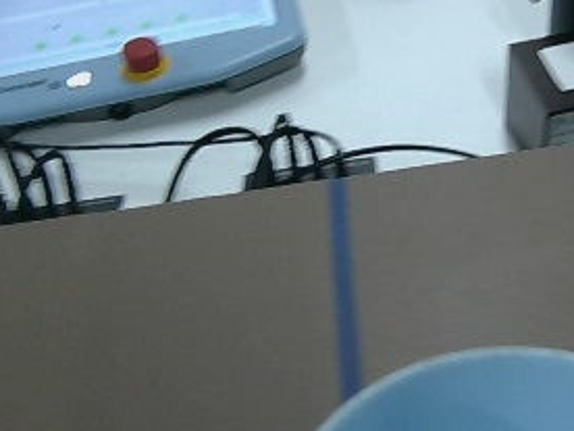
Question: How far is point <240, 257> from where the picture was taken?
Answer: Looks like 49.6 cm.

Question: From the camera, how far is point <558, 105>?
Answer: That's 59.1 cm.

Question: What depth would a depth sensor at the camera report for point <427, 96>?
Answer: Around 72.1 cm.

Question: which one closer to camera, point <458, 113> or point <294, 384>?
Answer: Point <294, 384>, by the look of it.

Question: distance from camera to point <240, 309>?
Answer: It's roughly 47.2 cm from the lens.

Question: How much distance separates the camera from point <523, 184>?
Answer: Roughly 50.0 cm from the viewpoint.

